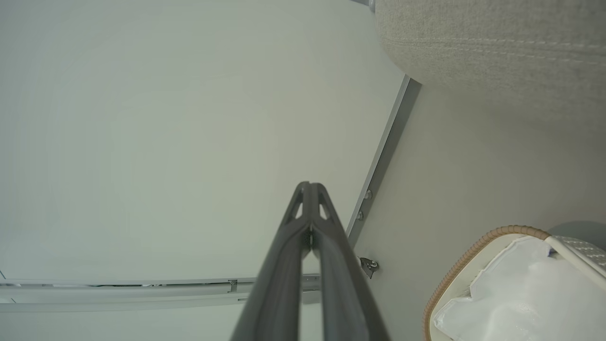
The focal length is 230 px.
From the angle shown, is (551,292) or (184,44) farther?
(184,44)

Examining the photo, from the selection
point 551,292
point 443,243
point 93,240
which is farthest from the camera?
point 93,240

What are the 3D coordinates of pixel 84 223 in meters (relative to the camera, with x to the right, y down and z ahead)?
(-0.613, 0.153, 0.631)

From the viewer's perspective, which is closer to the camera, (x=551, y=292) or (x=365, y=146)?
(x=551, y=292)

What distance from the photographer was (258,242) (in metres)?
0.789

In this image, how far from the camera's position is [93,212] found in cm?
62.4

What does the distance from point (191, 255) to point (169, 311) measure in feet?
0.566

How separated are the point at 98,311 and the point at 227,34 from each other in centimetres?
86.0

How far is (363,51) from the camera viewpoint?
545mm

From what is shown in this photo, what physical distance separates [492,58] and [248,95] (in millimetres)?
494

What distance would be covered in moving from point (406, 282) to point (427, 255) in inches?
4.58

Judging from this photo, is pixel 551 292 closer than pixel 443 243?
Yes

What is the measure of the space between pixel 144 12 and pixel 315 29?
350 mm

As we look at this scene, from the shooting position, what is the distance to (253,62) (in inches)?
20.93

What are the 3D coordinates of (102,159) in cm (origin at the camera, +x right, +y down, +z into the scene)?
(-50.5, -2.4, 57.3)

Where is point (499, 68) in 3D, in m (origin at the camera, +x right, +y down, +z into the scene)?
(0.150, -0.076, 0.171)

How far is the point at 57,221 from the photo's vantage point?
0.609 meters

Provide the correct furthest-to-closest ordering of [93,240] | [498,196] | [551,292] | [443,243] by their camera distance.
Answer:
[93,240] > [443,243] > [498,196] > [551,292]

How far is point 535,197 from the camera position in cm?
37.1

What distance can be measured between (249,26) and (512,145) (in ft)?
1.878

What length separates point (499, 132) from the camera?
444mm

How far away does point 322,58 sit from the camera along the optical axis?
54.2 centimetres

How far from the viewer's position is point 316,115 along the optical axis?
0.615 metres
